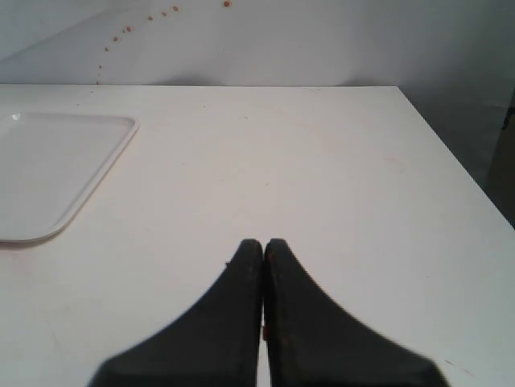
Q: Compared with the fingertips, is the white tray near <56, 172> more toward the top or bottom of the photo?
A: top
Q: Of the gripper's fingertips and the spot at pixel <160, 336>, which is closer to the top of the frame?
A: the gripper's fingertips
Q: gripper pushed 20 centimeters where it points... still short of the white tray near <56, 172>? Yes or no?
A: yes
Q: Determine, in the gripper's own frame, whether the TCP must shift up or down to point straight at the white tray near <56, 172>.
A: down
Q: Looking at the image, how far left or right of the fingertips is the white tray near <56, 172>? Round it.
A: left: 9 inches
